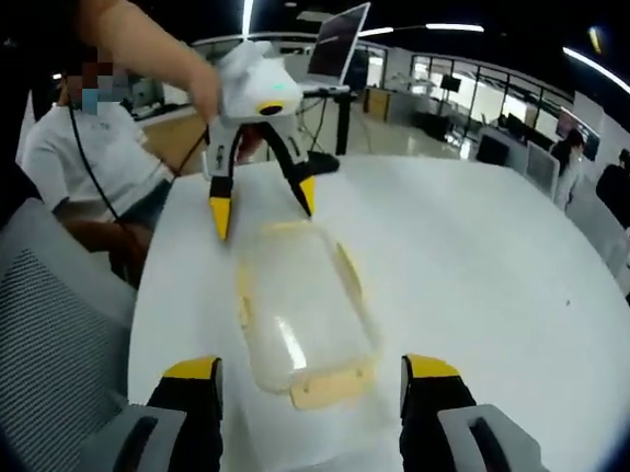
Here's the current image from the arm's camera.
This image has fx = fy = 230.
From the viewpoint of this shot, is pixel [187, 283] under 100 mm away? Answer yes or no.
No
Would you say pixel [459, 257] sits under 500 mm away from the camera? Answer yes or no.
Yes
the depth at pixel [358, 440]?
114 mm, roughly.
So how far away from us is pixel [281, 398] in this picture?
Estimated at 138 mm.
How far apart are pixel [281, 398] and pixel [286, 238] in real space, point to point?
Estimated: 178 mm.
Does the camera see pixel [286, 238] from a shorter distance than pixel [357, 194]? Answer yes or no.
Yes
